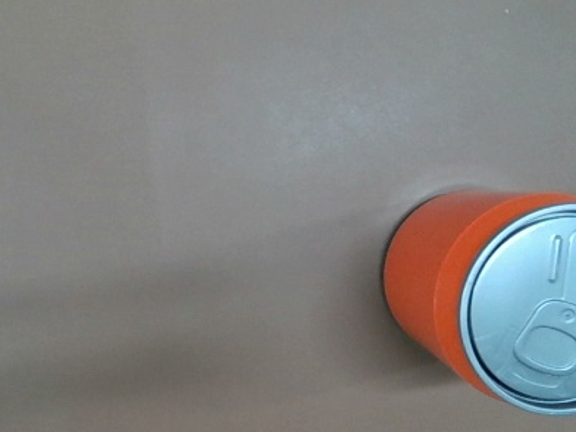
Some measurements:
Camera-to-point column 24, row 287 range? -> 61.7 centimeters.
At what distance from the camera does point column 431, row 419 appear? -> 66.6 centimeters.
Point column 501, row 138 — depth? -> 65.3 centimeters.
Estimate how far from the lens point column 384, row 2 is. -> 63.4 centimeters.
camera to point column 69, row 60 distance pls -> 60.8 centimeters.
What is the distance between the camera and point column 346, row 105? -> 63.6 centimeters.
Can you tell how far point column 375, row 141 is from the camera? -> 64.2 centimeters.
